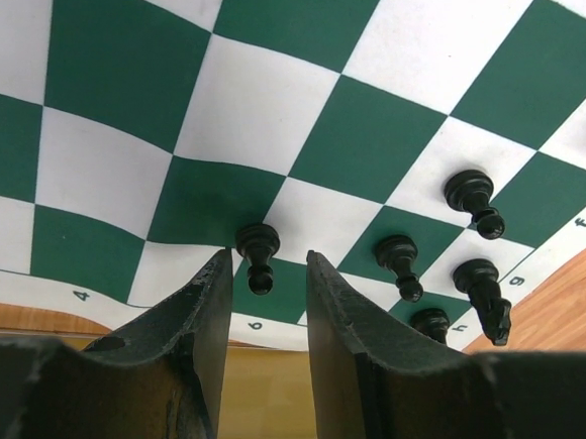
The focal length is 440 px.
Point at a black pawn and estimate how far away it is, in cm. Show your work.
Pixel: (469, 189)
Edge pixels: (463, 172), (482, 236)
Span in pixels = √((482 - 463)² + (236 - 172)²) = 67 px
True span ≈ 2.3 cm
Distance from the camera = focal length · true span / span in pixels = 440 · 2.3 / 67 = 15.1 cm
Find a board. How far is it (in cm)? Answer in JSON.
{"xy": [100, 111], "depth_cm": 12.1}
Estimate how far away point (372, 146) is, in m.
0.136
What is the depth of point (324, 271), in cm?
12.0
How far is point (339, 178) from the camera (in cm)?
14.3
